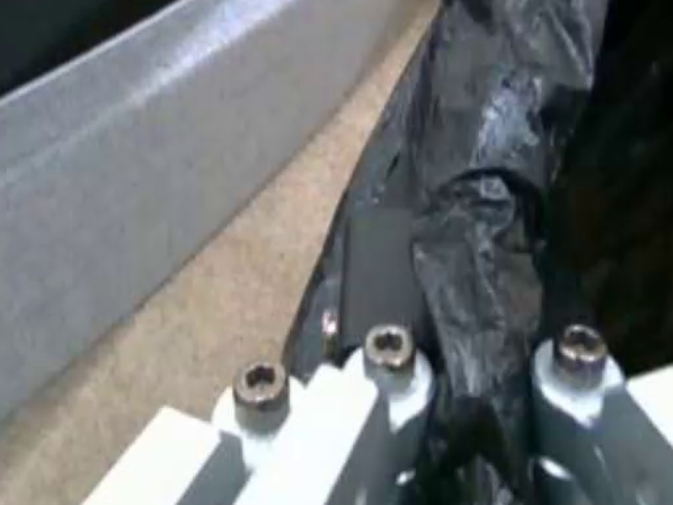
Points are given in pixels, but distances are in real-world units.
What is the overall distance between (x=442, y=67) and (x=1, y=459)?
0.467 metres

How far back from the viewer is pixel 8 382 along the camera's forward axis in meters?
0.479

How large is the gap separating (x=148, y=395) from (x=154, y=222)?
10.3 centimetres

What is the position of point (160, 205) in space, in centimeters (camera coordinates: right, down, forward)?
(-13.7, -2.9, 51.5)

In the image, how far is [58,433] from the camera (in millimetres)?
501

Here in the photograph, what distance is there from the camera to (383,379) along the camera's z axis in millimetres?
95

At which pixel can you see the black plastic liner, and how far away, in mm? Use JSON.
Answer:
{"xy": [504, 120], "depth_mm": 114}

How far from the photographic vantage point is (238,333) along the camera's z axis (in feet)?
1.836

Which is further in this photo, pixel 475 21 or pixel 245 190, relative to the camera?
pixel 245 190

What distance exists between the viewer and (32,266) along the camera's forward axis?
44.3 cm

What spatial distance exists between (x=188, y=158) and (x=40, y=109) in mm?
124

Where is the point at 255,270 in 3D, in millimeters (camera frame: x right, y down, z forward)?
(-72, 11, 595)

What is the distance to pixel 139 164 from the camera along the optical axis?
473mm

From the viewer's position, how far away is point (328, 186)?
2.156 feet

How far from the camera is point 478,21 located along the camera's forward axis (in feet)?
0.409

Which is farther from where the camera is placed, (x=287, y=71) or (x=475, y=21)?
(x=287, y=71)

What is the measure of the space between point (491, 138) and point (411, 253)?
0.074 feet

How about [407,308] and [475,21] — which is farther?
[475,21]
